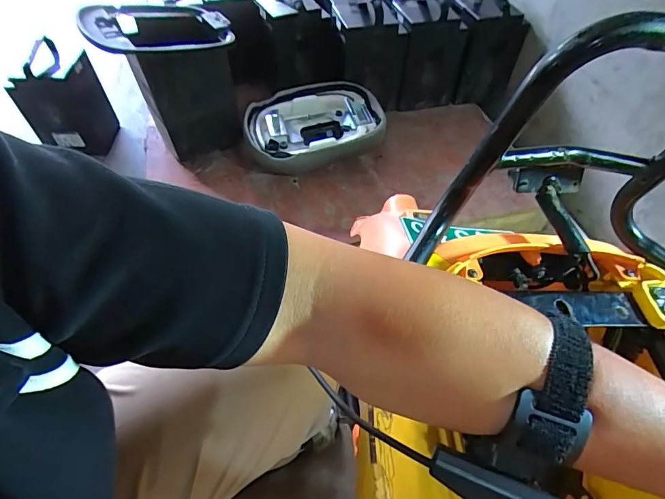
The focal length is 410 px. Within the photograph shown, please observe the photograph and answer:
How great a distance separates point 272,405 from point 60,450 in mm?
202

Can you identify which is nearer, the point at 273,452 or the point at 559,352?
the point at 559,352

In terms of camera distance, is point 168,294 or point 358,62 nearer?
point 168,294

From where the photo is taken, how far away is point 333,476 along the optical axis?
784 millimetres

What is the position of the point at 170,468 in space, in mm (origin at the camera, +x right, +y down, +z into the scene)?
(-152, 206, 387)

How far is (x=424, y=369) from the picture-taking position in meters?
0.217

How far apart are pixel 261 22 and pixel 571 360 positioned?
118.6 centimetres

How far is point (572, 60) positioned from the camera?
0.792ft

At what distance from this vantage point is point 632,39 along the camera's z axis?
0.755ft

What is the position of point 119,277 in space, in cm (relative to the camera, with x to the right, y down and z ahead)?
(-10.4, 1.4, 20.1)

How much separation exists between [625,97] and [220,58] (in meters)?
0.963

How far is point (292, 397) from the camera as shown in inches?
15.96

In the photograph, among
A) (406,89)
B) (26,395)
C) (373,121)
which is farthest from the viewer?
(406,89)

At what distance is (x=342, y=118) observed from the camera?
1091 mm

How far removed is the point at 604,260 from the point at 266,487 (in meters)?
0.688

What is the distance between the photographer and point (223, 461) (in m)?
0.399

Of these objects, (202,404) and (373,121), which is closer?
(202,404)

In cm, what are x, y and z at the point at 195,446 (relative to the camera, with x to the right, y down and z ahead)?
(-12.9, 18.5, 38.8)

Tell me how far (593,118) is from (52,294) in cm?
124.1

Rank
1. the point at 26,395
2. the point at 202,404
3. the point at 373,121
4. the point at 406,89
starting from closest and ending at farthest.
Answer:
the point at 26,395, the point at 202,404, the point at 373,121, the point at 406,89

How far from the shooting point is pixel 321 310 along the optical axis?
23.2cm

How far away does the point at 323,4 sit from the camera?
1135 mm

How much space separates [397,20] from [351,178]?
1.373 ft
